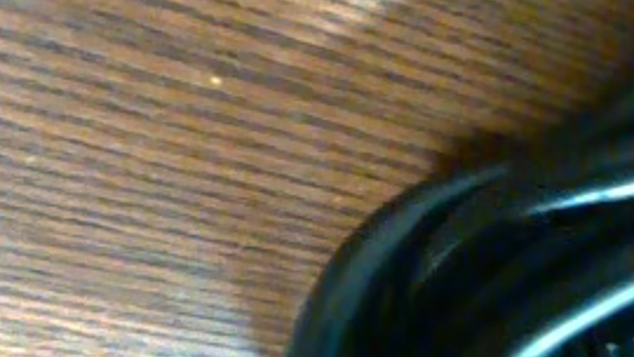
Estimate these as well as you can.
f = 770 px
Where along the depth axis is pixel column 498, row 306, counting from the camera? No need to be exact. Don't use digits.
Eight centimetres

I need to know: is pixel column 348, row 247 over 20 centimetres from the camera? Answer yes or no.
No

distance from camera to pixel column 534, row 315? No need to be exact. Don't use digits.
Eight centimetres

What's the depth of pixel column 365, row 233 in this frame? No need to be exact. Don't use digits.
Eight centimetres

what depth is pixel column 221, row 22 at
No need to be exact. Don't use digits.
Seven centimetres

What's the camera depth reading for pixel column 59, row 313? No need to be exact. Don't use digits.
Nine centimetres

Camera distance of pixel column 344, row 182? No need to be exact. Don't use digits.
Nine centimetres

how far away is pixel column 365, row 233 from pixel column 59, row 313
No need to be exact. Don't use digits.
Four centimetres

